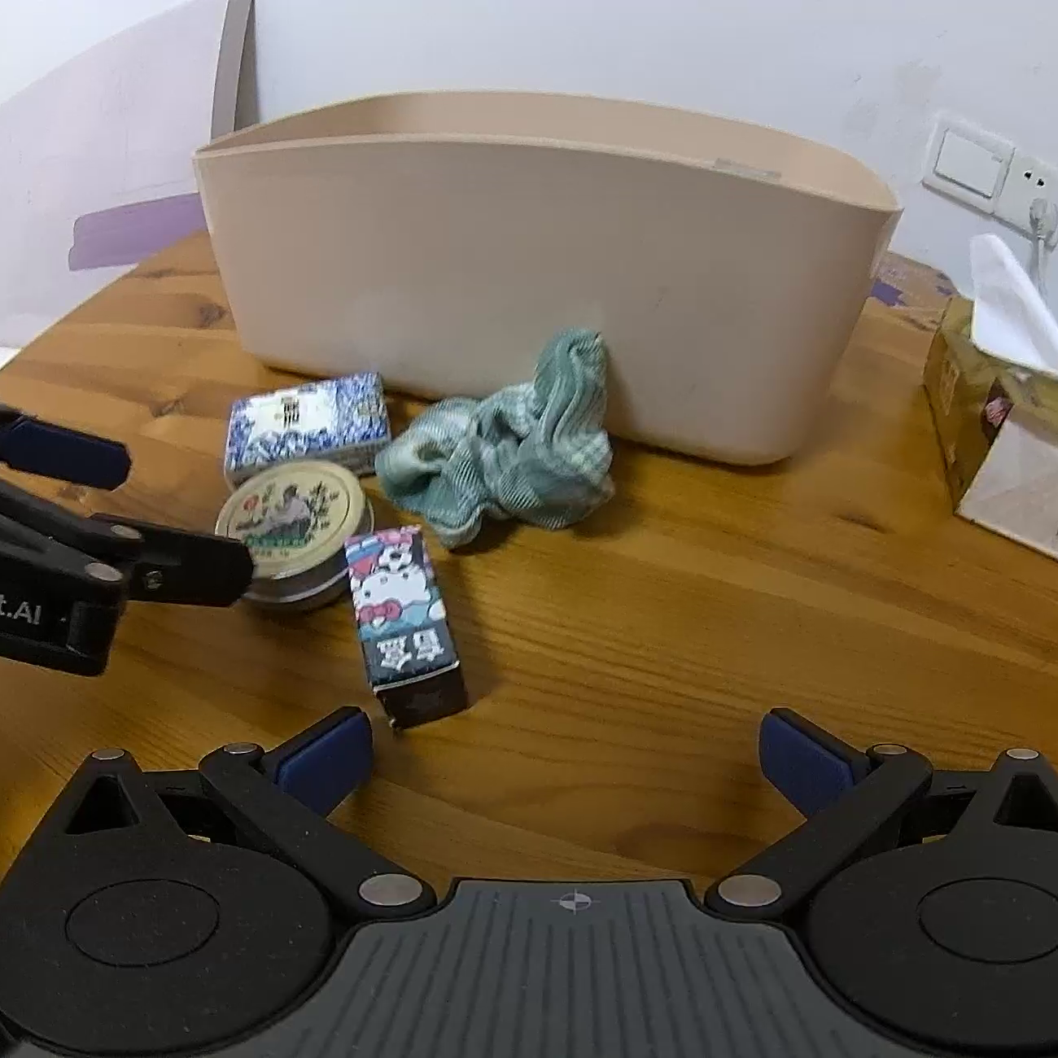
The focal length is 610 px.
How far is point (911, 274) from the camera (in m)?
0.47
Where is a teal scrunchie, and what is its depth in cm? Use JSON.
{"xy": [527, 453], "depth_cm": 17.4}
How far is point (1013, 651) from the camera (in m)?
0.19
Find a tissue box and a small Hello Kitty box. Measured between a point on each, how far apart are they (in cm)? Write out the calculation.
Tissue box: pixel (1029, 475), depth ~ 20.5 cm
Small Hello Kitty box: pixel (409, 652), depth ~ 14.6 cm
Gap across the image ~ 24.4 cm
Depth gap = 20.5 - 14.6 = 5.9 cm
Total distance = sqrt(gap across the image**2 + depth gap**2) = sqrt(24.4**2 + 5.9**2) = 25.1 cm
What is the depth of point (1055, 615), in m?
0.20
